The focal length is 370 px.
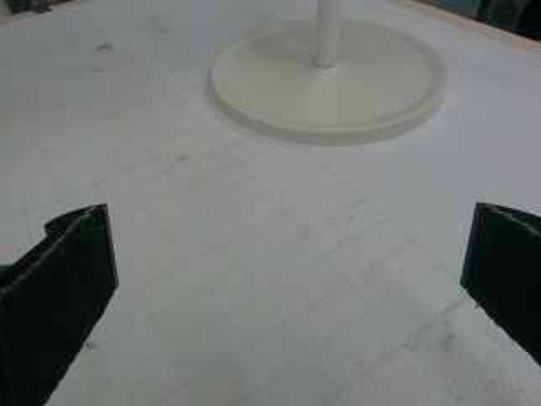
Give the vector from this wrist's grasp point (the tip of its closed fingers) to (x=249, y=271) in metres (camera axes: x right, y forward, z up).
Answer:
(-0.014, 0.088, -0.031)

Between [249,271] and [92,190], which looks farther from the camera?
[92,190]

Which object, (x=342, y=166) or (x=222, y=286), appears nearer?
(x=222, y=286)

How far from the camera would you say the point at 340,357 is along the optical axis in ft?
0.55

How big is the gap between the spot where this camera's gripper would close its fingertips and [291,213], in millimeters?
118

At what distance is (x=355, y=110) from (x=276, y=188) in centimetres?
9.5

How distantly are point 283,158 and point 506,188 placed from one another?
0.14 metres

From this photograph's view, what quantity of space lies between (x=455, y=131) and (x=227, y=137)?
0.564 ft

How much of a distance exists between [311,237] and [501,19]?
5.386 ft

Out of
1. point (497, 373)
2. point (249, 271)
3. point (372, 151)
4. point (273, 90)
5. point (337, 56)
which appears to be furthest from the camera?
point (337, 56)

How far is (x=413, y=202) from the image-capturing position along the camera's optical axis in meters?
0.23

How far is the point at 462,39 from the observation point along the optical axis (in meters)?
0.39

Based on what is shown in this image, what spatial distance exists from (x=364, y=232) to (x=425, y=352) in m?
0.07

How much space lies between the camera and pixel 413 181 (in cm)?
24.7

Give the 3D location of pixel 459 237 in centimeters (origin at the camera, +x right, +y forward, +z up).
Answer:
(10.6, 21.4, -2.0)

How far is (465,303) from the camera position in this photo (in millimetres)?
186

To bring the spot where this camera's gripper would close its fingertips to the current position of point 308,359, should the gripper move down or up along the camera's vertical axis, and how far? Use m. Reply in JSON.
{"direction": "down", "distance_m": 0.065}

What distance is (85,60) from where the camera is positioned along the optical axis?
39.1 cm

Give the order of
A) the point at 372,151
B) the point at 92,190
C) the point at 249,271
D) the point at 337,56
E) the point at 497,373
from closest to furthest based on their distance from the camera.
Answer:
the point at 497,373 < the point at 249,271 < the point at 92,190 < the point at 372,151 < the point at 337,56

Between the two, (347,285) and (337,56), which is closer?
(347,285)

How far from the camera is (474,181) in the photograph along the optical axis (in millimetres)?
246

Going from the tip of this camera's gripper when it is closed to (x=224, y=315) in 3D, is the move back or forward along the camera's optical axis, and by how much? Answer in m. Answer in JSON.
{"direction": "forward", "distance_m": 0.071}

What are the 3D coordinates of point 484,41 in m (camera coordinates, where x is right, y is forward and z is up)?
(0.217, 0.386, 0.165)

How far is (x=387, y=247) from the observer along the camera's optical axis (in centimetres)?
21.0

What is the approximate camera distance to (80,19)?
1.567 feet

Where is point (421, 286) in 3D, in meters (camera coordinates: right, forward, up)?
(0.077, 0.193, -0.043)

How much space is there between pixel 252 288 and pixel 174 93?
217mm
